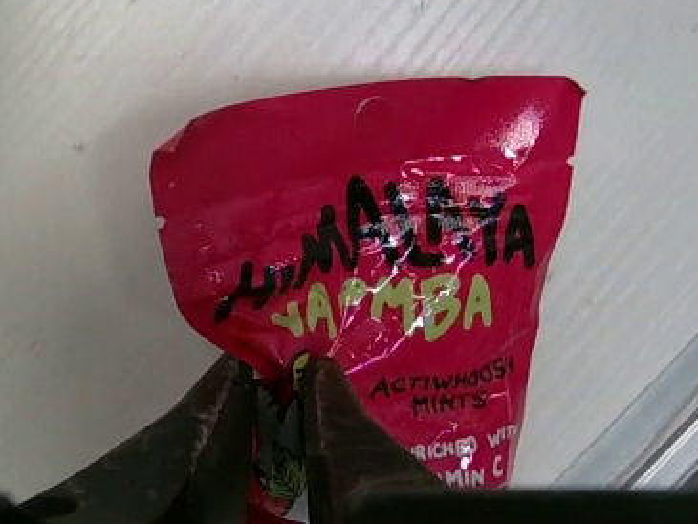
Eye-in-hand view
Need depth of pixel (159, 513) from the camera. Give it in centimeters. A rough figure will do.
Roughly 7 centimeters.
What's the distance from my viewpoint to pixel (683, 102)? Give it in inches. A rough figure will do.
Roughly 7 inches.
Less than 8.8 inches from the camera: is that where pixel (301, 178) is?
Yes.
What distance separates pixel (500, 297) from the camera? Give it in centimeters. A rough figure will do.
Roughly 14 centimeters.
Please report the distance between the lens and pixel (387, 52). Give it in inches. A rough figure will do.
Roughly 6 inches.
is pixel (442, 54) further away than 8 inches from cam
No.
